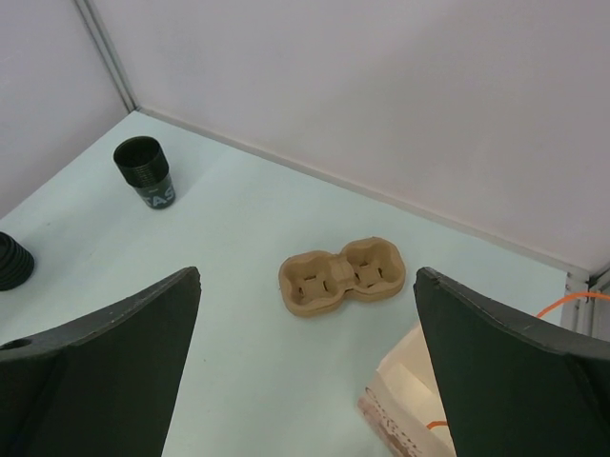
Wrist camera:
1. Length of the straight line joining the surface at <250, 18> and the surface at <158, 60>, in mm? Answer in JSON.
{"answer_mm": 312}
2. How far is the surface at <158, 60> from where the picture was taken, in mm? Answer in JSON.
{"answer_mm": 859}
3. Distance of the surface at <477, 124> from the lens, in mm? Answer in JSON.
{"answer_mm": 611}
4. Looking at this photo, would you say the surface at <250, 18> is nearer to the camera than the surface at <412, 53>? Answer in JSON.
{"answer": false}
